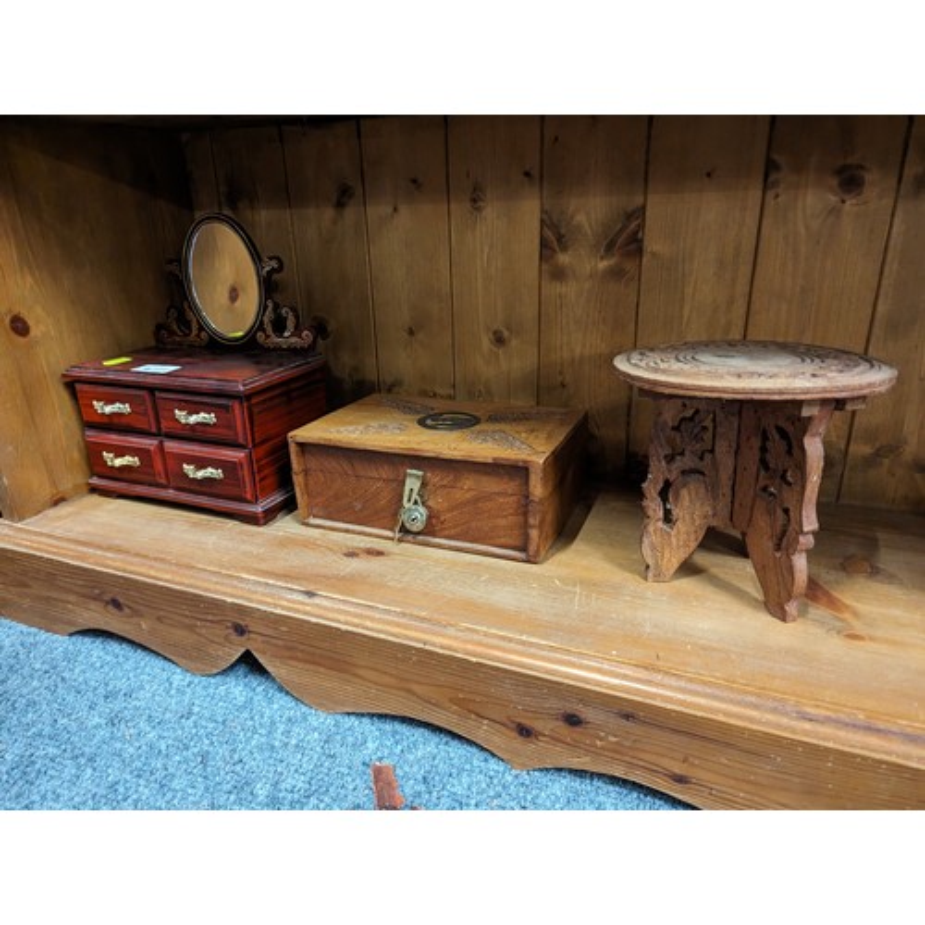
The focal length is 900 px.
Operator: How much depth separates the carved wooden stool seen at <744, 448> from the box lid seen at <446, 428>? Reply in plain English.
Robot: Approximately 12 cm.
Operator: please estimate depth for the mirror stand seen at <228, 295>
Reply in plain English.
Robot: Approximately 96 cm.
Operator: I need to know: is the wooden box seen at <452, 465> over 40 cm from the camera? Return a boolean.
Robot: True
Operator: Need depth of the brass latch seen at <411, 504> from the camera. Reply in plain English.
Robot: 83 cm or so.
